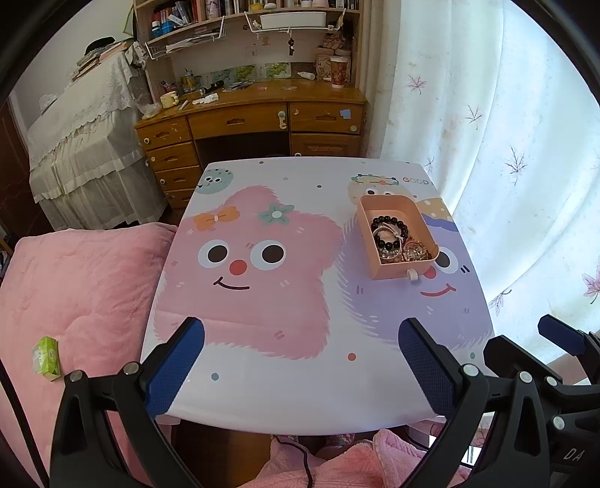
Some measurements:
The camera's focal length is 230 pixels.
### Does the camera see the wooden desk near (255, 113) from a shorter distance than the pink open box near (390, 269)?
No.

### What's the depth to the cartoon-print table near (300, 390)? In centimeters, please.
It's 29.8 cm away.

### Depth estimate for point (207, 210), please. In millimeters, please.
Point (207, 210) sits about 521 mm away.

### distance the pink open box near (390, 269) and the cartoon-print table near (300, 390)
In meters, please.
About 0.245 m, straight-line.

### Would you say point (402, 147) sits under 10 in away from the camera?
No.

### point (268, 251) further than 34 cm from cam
Yes.

